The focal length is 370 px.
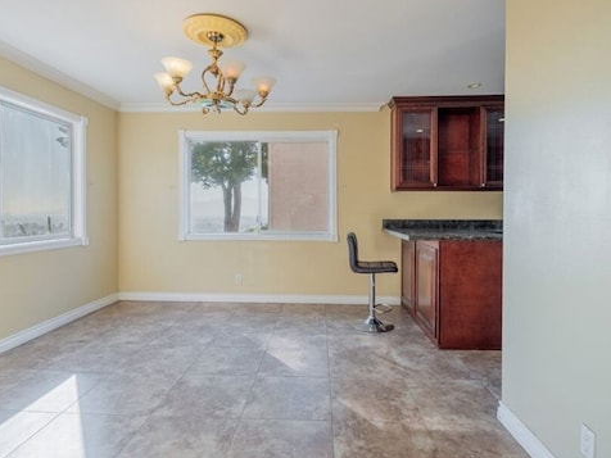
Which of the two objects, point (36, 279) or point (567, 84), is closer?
point (567, 84)

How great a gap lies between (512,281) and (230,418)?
5.76 ft

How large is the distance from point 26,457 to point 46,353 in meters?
1.54

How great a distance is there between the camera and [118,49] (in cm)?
304

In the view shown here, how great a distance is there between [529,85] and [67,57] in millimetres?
3592

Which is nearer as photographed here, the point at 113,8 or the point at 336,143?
the point at 113,8

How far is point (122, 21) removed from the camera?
256 cm

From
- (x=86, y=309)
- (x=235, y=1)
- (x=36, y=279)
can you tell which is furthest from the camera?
(x=86, y=309)

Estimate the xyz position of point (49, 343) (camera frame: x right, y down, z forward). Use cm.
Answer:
(-232, 103, 337)

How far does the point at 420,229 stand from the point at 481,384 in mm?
2253

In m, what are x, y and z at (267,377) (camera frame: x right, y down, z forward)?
(-0.27, 1.07, 2.69)

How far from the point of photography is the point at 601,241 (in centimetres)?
136

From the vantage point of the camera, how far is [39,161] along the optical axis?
3644 mm

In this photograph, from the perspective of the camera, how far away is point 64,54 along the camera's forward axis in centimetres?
316

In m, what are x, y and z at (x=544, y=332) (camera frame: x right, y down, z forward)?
(1.11, 0.48, 1.71)

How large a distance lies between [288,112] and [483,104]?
234 cm

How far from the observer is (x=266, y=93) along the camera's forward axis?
9.19 feet

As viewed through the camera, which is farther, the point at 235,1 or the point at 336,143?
the point at 336,143

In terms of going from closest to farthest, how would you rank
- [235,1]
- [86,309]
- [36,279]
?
[235,1], [36,279], [86,309]

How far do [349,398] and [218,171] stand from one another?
3.38 m

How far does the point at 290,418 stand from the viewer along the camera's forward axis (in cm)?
215

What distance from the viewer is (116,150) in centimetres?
477

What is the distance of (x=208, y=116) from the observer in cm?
475
